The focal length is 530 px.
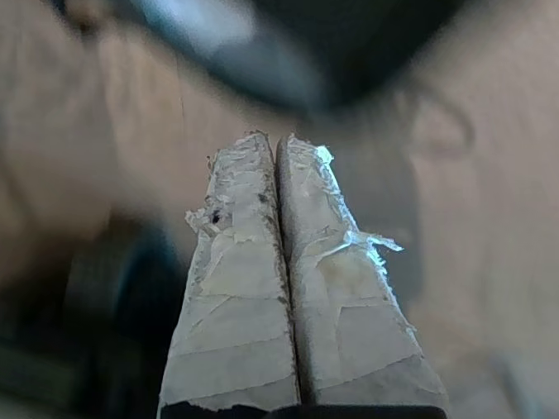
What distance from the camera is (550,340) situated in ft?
1.795

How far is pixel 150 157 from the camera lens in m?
0.545

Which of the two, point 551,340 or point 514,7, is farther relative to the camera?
point 551,340

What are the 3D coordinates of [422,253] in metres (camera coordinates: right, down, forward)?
(0.132, 0.041, 0.523)

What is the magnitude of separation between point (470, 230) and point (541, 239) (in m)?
0.056

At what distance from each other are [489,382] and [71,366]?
433 mm

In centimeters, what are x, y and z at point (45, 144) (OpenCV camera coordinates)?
(-26.4, -7.2, 57.5)

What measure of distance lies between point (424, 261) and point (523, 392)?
0.195m

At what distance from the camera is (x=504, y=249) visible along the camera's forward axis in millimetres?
496

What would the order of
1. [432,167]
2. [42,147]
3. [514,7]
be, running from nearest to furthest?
[514,7]
[432,167]
[42,147]

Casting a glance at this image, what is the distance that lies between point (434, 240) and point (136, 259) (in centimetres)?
28.0

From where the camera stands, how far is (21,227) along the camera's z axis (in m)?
0.679

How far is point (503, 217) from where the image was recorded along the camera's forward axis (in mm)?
477

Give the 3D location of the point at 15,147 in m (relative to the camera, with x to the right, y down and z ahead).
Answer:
(-0.307, -0.071, 0.592)

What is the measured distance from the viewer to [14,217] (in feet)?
2.200

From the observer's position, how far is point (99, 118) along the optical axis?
20.96 inches

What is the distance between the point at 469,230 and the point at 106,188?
377mm

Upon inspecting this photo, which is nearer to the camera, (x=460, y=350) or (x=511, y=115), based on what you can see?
(x=511, y=115)

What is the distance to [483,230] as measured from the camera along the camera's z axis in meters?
0.490

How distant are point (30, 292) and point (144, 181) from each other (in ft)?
0.525

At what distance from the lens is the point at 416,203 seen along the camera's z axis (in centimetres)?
49.3

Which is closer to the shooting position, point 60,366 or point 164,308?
point 60,366

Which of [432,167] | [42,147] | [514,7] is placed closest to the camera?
[514,7]
